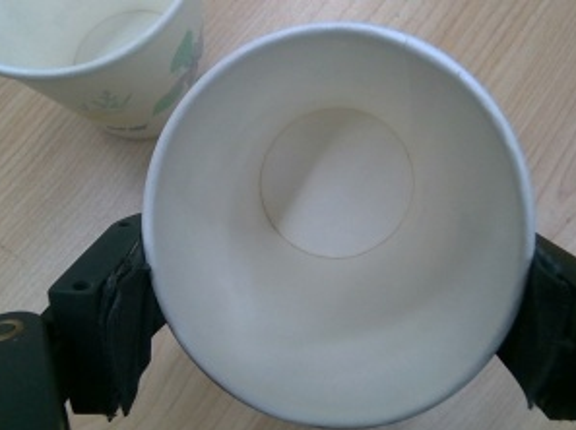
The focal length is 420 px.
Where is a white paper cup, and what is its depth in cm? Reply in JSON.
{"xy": [338, 223], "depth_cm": 13.9}
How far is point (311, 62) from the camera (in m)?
0.088
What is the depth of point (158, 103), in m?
0.133
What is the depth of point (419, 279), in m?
0.103
